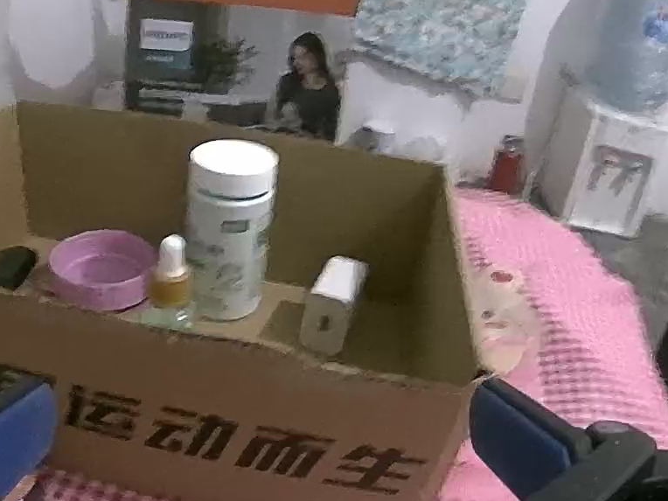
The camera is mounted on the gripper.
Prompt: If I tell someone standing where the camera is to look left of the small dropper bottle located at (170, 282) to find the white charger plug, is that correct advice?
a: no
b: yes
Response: a

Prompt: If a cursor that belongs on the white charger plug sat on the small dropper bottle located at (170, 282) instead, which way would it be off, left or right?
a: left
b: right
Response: a

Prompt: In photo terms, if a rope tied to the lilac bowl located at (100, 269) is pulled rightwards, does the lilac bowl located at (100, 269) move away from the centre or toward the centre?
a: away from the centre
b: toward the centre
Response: b

